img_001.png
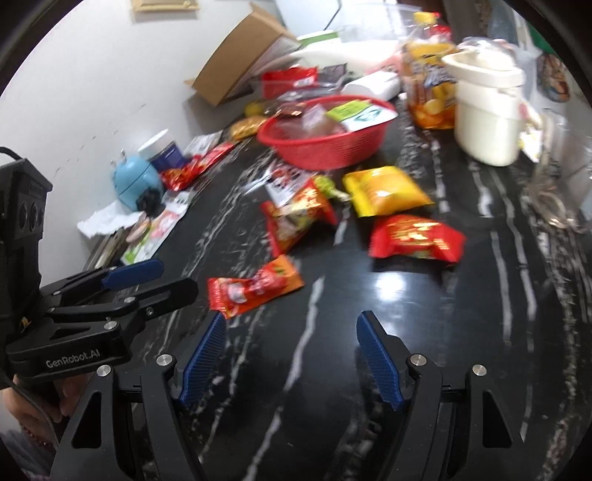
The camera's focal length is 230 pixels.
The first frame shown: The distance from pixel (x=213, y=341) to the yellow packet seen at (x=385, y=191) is 16.6 cm.
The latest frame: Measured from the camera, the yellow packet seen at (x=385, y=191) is 17.4 cm away.
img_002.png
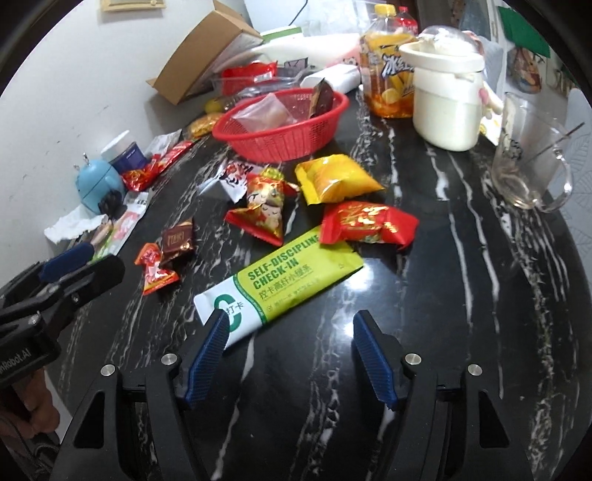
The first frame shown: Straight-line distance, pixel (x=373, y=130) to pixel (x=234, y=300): 21.7 cm.
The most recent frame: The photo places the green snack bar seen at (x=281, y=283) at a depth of 16.2 cm.
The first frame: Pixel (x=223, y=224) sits 26.5 cm from the camera.
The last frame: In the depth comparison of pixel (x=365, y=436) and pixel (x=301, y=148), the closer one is pixel (x=365, y=436).
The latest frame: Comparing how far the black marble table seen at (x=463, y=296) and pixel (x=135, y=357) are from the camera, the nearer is the black marble table seen at (x=463, y=296).
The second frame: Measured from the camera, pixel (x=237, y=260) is 19.6 cm away.
